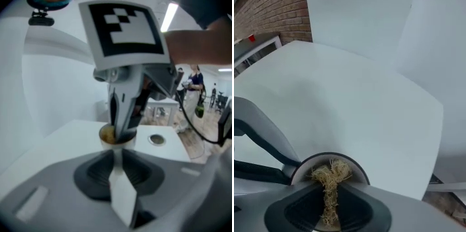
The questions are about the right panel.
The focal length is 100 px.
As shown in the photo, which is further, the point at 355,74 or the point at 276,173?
the point at 355,74

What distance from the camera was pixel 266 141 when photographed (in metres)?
0.07

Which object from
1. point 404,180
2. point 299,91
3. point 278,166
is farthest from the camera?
point 299,91

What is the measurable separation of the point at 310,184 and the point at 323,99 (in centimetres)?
20.3

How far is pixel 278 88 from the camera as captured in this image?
0.25 meters

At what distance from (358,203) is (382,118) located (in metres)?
0.20

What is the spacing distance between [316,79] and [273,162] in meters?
0.25

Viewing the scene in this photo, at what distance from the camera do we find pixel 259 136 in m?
0.07

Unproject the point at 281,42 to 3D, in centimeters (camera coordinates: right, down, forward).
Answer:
(-66.1, -80.4, 78.0)

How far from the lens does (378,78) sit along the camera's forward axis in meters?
0.32

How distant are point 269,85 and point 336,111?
0.804ft

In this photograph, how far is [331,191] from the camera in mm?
82

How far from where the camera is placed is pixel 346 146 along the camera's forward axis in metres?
0.19

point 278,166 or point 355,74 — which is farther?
point 355,74

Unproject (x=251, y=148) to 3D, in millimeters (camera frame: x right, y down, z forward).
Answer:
(-217, 67, 145)

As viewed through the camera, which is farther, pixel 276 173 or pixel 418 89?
pixel 418 89

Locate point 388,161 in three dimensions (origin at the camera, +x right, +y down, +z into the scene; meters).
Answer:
(0.083, 0.091, 0.191)

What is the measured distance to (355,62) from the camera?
0.36 m

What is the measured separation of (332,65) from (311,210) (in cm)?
38.1

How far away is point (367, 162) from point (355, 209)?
0.12 m

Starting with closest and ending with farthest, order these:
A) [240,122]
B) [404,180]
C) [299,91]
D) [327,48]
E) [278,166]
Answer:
[240,122], [278,166], [404,180], [299,91], [327,48]

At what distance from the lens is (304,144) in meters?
0.18

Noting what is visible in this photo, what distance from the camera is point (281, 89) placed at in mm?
248
